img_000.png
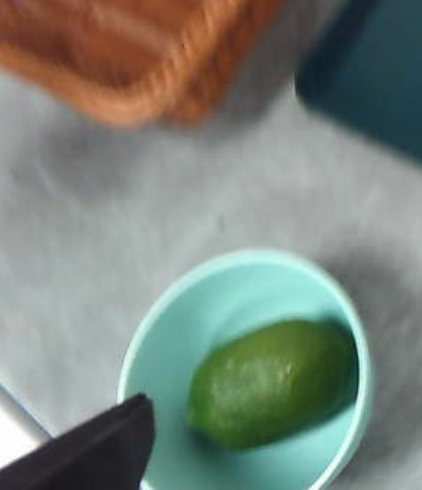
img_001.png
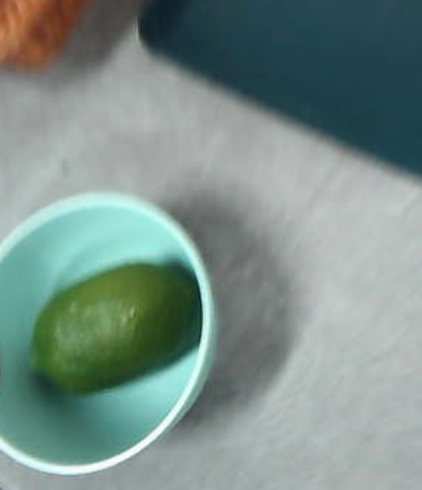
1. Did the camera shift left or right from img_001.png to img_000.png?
Left.
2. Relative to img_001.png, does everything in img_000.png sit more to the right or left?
Right.
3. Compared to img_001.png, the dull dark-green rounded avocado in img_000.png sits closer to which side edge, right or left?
Right.
